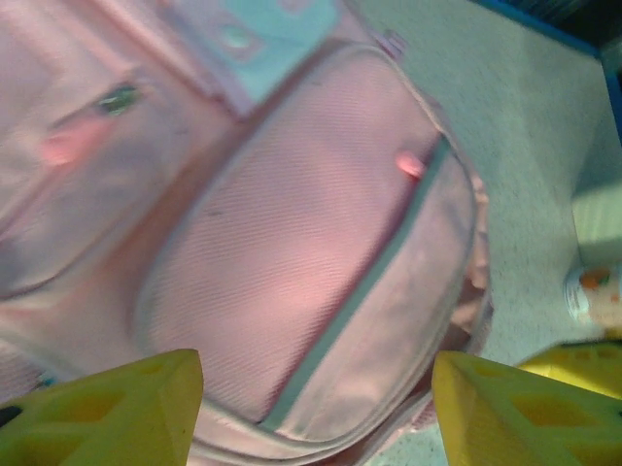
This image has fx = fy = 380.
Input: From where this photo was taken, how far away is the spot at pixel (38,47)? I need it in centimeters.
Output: 16.6 centimetres.
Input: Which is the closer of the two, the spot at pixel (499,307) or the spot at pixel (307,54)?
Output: Looks like the spot at pixel (307,54).
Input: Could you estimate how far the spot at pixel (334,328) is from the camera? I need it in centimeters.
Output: Close to 19.8 centimetres.
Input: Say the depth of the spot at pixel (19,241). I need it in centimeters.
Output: Close to 15.3 centimetres.
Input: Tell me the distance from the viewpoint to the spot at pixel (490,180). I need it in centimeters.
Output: Depth: 44.5 centimetres.
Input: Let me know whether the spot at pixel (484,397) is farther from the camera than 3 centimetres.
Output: yes
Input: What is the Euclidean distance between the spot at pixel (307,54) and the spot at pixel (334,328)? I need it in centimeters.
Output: Around 15.5 centimetres.
